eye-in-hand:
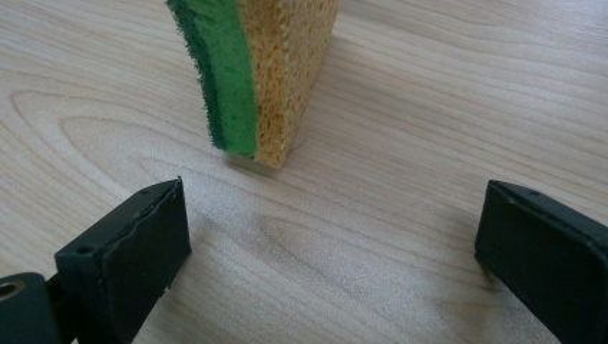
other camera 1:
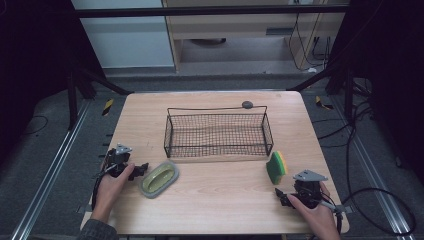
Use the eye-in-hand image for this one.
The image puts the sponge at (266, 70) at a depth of 0.072 meters.
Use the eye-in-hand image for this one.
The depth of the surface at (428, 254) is 0.095 meters.
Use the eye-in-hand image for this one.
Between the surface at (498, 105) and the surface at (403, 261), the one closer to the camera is the surface at (403, 261).
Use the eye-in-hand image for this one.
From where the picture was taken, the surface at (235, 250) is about 0.097 meters away.
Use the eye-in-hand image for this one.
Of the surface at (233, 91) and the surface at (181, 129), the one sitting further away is the surface at (181, 129).
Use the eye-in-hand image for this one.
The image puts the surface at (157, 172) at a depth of 0.110 meters.
